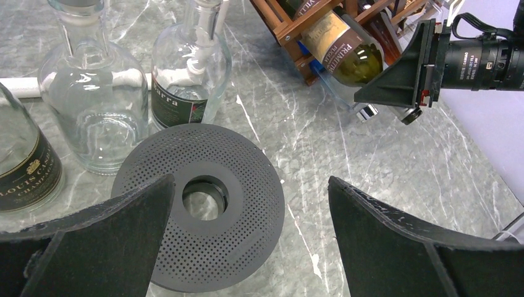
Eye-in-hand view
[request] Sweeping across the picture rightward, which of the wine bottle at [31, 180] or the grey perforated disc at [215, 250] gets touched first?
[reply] The wine bottle
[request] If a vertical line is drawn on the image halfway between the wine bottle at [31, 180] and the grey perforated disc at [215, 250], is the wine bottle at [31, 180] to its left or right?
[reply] Left
